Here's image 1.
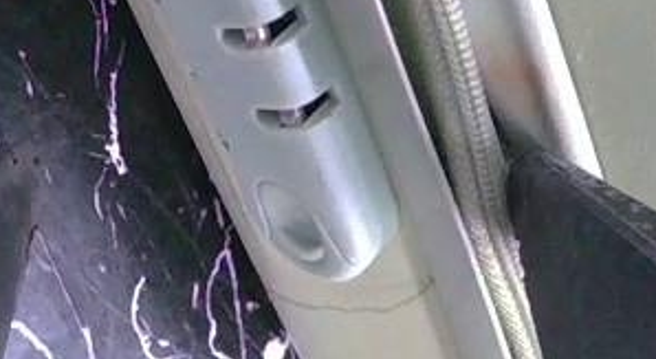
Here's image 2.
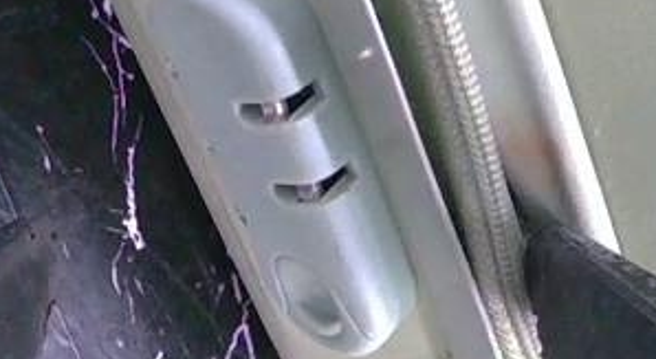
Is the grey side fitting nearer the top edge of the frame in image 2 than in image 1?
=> No
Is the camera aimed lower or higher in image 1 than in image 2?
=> Lower
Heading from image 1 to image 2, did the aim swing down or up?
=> Up
